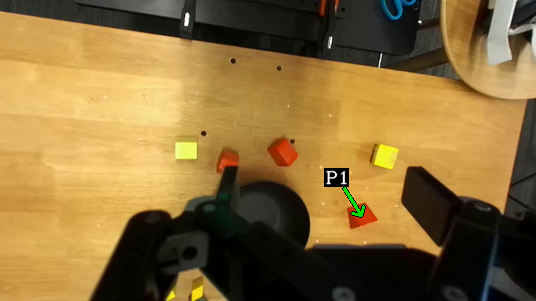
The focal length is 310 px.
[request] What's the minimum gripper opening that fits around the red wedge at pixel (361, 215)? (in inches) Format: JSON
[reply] {"answer_in": 1.8}
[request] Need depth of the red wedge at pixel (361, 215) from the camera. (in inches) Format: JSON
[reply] {"answer_in": 23.2}
